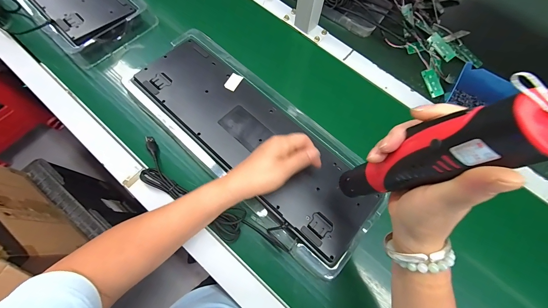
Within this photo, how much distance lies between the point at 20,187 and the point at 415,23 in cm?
107.7

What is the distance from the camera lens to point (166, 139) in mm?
438

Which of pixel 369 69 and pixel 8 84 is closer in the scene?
pixel 369 69

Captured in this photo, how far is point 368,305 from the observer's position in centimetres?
43.0

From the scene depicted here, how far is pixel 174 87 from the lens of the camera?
42.9 cm

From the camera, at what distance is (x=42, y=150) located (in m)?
1.271

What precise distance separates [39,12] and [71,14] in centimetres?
8.2

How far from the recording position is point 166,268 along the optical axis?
3.176ft

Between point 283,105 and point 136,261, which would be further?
point 283,105

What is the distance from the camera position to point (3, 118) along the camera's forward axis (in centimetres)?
107.3

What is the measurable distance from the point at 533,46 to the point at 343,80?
572mm

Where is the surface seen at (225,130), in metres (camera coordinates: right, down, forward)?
(-0.077, -0.037, 0.404)

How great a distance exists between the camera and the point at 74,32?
46.6 centimetres

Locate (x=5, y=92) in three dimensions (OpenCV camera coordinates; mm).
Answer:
(-1123, -256, 1053)

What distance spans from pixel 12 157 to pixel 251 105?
1450mm

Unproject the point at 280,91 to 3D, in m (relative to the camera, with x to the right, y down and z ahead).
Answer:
(0.019, -0.179, 0.726)

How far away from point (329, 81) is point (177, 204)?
1.770 ft

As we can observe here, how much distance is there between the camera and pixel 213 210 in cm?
30.1

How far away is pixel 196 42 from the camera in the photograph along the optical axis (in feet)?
1.546

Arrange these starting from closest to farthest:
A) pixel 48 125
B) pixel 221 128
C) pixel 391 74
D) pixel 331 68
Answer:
pixel 221 128, pixel 391 74, pixel 331 68, pixel 48 125

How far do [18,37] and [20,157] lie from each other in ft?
3.496

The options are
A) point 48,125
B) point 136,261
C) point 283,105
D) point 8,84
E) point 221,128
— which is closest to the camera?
point 136,261

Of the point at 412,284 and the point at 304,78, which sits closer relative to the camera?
the point at 412,284
